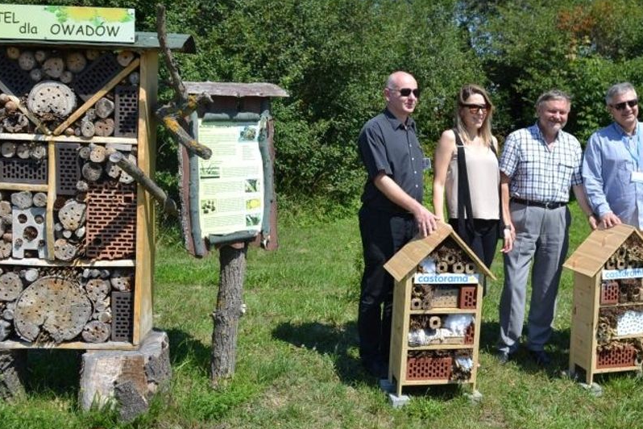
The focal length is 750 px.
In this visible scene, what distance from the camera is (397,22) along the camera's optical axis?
15271 mm

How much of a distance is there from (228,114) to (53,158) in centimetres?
104

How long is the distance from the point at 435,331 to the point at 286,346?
1.44 m

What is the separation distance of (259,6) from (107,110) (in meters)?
7.16

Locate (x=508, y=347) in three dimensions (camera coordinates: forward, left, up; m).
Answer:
(5.37, -1.34, -0.96)

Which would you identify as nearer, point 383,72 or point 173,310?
point 173,310

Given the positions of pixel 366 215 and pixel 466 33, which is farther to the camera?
pixel 466 33

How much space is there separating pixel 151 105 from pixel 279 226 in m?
6.83

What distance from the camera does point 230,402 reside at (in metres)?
4.56

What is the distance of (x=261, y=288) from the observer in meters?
7.61

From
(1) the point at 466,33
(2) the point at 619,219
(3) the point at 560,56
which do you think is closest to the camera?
(2) the point at 619,219

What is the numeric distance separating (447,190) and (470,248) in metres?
0.44

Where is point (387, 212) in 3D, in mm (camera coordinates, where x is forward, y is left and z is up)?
(4989, -442, 14)

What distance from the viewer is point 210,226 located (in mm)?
4632

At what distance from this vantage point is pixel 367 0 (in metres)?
12.9

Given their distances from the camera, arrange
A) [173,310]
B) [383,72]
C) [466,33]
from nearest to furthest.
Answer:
[173,310]
[383,72]
[466,33]

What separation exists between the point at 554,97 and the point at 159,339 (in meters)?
3.00

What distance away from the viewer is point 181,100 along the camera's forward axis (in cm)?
432

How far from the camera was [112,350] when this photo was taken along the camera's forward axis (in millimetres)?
4558

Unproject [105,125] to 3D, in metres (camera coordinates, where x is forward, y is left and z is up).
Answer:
(4.47, 1.26, 0.52)

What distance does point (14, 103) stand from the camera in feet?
14.4

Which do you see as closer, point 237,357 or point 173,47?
point 173,47

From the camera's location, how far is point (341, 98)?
12.2 meters
